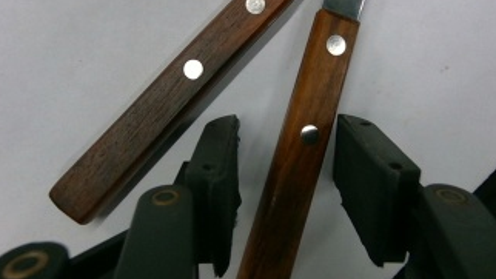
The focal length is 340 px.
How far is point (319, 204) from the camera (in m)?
0.111
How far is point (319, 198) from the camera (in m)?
0.111
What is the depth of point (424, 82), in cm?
10.9
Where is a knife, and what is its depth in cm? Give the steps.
Pixel: (281, 215)
Edge pixels: (287, 112), (332, 125)
Size in the image = √((332 − 287)² + (125 − 112)²) = 47 px
True size ≈ 1.4 cm
Depth = focal length × true size ÷ size in the image = 340 × 1.4 ÷ 47 = 10.1 cm
